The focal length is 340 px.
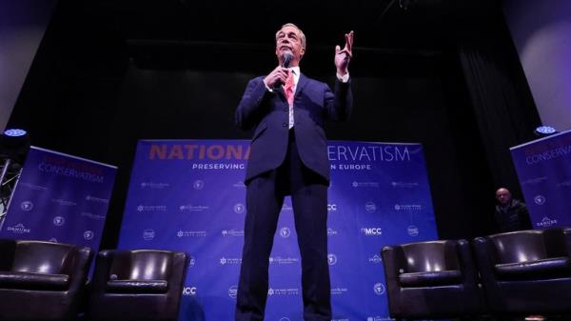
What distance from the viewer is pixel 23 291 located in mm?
2447

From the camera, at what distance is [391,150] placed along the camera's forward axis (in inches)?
191

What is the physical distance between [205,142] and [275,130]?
11.5 ft

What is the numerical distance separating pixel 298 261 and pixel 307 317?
118 inches

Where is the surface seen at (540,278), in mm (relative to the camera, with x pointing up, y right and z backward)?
(-810, 1748, -2326)

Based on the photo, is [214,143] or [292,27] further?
[214,143]

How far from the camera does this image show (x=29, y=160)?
389cm

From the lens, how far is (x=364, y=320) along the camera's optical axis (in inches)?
152

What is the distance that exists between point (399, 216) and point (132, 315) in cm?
324

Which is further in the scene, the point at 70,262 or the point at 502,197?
the point at 502,197

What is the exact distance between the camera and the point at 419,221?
4.41 m

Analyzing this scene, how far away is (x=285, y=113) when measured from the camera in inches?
59.1

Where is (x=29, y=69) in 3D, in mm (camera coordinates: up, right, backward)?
(1199, -3352, -4445)

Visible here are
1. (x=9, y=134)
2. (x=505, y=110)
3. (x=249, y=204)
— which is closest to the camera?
(x=249, y=204)

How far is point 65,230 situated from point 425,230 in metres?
4.40

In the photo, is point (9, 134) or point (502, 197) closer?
point (9, 134)

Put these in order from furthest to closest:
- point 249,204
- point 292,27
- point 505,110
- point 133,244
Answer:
point 505,110 > point 133,244 > point 292,27 > point 249,204

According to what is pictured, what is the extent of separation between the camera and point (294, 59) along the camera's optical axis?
1662 millimetres

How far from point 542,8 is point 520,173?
2542 mm

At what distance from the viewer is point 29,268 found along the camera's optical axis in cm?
270

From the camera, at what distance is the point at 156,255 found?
3029 mm

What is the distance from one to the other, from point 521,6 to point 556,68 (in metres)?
1.27

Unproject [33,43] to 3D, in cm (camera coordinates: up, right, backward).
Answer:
(157, -337, -454)
